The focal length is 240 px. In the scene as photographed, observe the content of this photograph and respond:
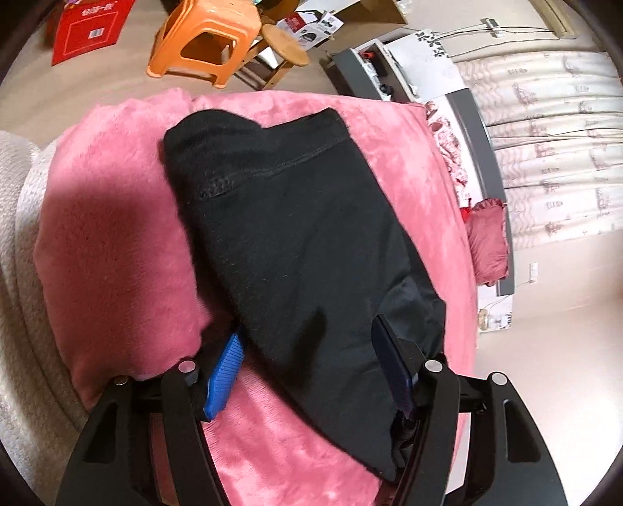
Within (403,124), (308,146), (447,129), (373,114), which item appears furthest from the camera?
(447,129)

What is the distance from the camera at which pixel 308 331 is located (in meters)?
0.134

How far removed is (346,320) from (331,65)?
1.813 metres

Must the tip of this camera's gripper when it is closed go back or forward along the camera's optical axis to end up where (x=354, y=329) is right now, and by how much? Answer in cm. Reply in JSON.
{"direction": "forward", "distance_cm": 3.4}

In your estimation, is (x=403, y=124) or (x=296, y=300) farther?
(x=403, y=124)

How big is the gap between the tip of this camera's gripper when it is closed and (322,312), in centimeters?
1.5

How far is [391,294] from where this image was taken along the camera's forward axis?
8.78 inches

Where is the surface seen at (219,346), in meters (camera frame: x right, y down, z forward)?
(-0.037, 0.034, 0.086)

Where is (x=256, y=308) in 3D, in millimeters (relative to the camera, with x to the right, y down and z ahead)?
(-25, 22, 107)

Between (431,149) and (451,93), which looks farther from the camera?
(451,93)

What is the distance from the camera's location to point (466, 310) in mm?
874

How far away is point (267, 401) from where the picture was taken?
0.124 m

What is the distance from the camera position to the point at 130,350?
0.062 metres

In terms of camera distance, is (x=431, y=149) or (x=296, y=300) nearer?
(x=296, y=300)

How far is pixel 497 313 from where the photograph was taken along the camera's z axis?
186.8 centimetres

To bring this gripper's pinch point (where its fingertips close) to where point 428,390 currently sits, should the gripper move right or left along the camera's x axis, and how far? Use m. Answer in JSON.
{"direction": "right", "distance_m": 0.039}

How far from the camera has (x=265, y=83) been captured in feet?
2.413

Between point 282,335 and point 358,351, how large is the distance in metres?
0.071

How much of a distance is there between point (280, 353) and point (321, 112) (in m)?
0.200

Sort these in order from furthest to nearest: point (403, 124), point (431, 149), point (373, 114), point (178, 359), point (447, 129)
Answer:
point (447, 129), point (431, 149), point (403, 124), point (373, 114), point (178, 359)

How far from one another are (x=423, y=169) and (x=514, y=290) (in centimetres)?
213.6

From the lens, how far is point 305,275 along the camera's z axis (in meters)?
0.135

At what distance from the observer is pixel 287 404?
13.4cm

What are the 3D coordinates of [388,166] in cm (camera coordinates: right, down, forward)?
(12.1, -14.9, 34.5)

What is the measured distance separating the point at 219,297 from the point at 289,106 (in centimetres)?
19.4

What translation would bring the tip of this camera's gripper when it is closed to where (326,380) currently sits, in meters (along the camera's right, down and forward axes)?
(0.010, 0.042, 0.008)

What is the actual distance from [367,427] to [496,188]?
6.470ft
